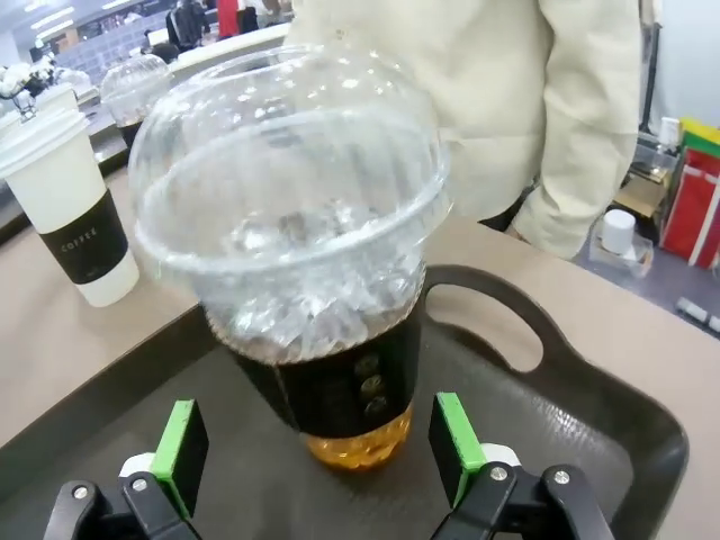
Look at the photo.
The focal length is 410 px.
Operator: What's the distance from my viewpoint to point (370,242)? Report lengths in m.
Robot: 0.088 metres
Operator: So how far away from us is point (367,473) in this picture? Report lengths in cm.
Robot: 18.9 centimetres
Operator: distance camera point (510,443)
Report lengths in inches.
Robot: 7.5 inches
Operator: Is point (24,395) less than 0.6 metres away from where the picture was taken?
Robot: yes
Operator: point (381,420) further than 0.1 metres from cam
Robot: yes
